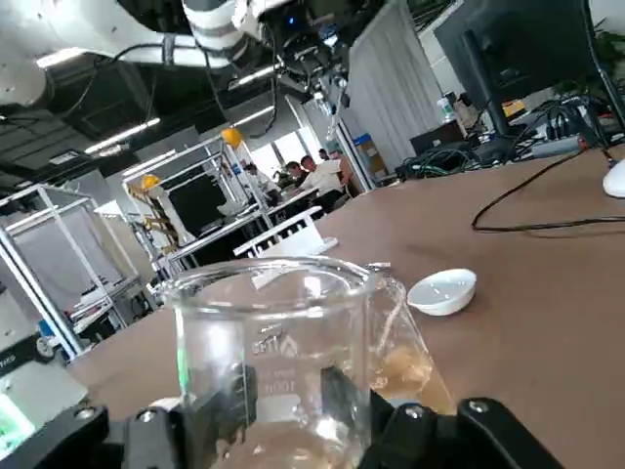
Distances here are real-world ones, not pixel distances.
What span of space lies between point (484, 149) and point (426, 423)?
101.8cm

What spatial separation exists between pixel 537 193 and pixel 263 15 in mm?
456

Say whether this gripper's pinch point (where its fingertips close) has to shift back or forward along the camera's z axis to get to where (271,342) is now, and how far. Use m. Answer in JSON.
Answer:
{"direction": "back", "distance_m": 0.051}

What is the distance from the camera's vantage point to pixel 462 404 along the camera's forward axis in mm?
99

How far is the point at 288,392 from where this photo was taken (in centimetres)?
10.1

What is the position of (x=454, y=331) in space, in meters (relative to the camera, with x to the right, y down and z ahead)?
(0.123, 0.083, 0.329)

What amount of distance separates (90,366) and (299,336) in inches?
40.99

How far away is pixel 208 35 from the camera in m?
0.538

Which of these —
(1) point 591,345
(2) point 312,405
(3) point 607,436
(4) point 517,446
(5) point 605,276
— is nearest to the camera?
(4) point 517,446

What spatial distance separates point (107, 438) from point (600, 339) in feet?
0.919

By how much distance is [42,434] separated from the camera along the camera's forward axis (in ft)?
0.295

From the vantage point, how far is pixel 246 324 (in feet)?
0.345

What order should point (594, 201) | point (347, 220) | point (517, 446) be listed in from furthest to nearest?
point (347, 220), point (594, 201), point (517, 446)

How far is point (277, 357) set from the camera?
103 mm

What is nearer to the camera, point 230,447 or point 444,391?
point 230,447

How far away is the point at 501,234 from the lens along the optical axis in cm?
47.4

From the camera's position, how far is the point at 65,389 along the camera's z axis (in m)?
0.640

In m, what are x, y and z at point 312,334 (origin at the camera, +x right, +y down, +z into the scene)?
(-0.001, 0.028, 0.106)

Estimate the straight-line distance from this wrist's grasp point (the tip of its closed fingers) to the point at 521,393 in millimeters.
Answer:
163

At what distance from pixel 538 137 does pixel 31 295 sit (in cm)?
148.3

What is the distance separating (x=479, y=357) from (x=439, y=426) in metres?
0.212

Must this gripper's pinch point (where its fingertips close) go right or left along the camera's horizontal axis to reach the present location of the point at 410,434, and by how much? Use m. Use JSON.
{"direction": "right", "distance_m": 0.033}

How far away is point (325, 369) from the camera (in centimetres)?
10.6

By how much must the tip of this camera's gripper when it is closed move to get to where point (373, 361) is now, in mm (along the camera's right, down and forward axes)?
(40, 12, 45)

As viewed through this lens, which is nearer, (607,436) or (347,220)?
(607,436)

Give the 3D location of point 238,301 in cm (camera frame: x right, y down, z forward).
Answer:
(-2.6, 2.3, 13.3)

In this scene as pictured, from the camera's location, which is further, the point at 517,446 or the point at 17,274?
the point at 17,274
